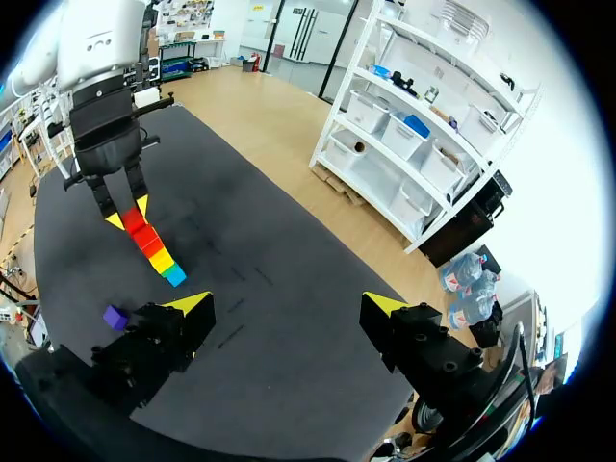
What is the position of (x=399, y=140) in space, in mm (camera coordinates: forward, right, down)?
(1103, 671, -542)

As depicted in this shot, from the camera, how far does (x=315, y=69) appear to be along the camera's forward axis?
8.543 feet

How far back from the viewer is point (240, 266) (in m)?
0.354

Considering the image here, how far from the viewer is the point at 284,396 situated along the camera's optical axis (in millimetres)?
239

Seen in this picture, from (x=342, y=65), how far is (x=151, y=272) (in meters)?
3.288

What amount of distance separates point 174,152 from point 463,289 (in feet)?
6.556

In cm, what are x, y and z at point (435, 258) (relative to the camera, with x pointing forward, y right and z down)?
(141.9, 119.2, 28.9)

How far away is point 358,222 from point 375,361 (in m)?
1.264

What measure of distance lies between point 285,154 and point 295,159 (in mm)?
101

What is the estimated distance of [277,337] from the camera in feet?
0.978

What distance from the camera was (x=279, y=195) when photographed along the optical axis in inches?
18.66

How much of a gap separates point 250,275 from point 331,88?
10.714 feet

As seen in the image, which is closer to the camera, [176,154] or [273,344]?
[273,344]

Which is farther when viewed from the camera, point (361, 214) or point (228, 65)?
point (228, 65)

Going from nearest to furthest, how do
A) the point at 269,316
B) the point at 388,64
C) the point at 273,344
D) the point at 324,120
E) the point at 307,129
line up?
1. the point at 273,344
2. the point at 269,316
3. the point at 388,64
4. the point at 307,129
5. the point at 324,120

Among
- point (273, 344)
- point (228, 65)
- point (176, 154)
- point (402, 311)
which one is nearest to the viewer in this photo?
point (402, 311)

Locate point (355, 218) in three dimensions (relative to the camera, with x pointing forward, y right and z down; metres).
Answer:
(1.516, 0.462, -0.050)

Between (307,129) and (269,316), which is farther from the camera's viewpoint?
(307,129)

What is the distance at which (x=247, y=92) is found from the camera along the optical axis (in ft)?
7.809

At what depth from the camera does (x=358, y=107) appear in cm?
117.2

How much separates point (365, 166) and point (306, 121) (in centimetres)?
104.4

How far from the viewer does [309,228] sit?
1.453 ft

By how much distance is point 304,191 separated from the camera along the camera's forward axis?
154.5 centimetres
